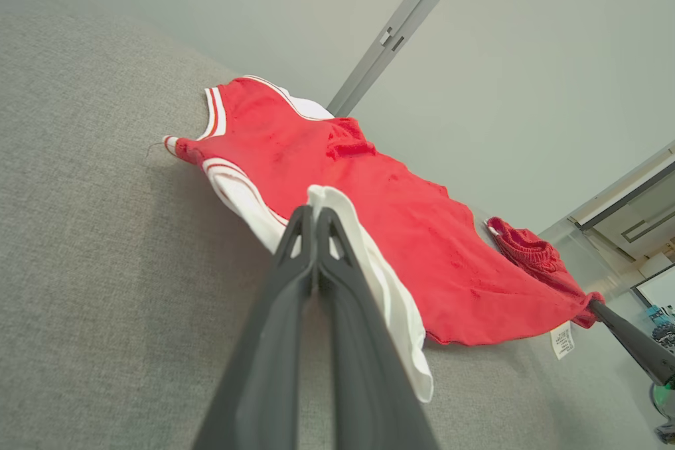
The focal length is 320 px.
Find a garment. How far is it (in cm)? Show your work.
Location: (284, 150)
Edges: (208, 97), (534, 335)
Apparent size = sqrt((534 - 208)^2 + (335 - 97)^2) = 404 px
Actual size ≈ 37.3 cm
Distance from the camera = focal length * actual size / apparent size = 320 * 37.3 / 404 = 29.5 cm
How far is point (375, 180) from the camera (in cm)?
37.4
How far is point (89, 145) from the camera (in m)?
0.197
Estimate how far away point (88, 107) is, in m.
0.217
